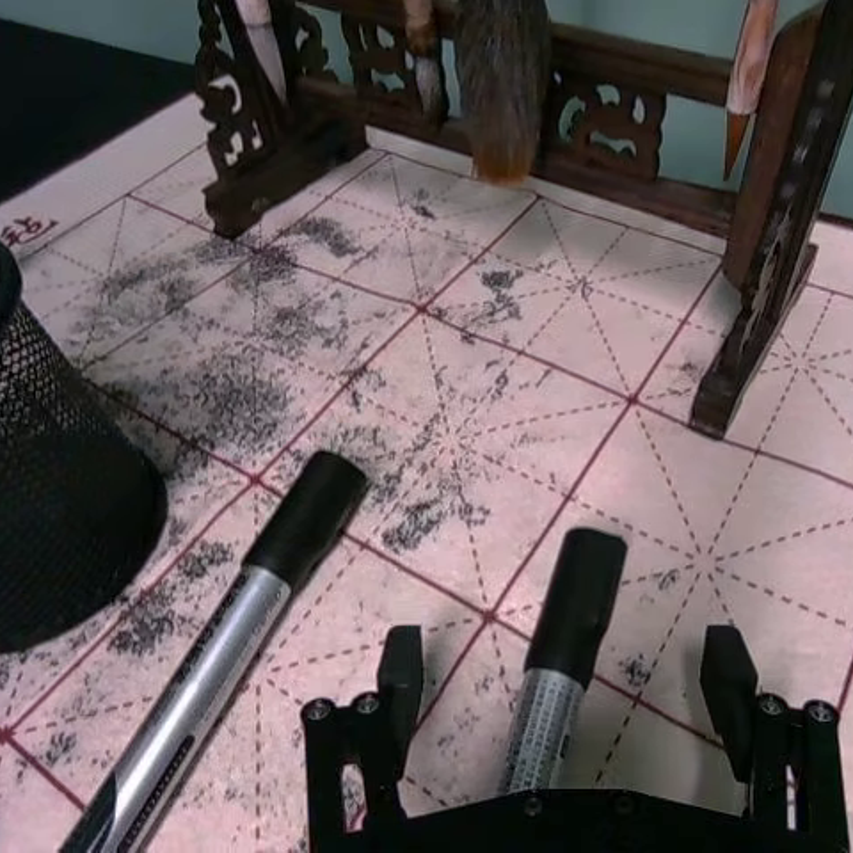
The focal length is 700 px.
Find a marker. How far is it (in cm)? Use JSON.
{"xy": [311, 516], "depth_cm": 22.7}
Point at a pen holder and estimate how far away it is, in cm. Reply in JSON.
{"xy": [66, 505], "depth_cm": 20.2}
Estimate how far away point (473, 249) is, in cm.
33.7
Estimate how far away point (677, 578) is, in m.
0.226
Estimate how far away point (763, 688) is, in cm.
20.2
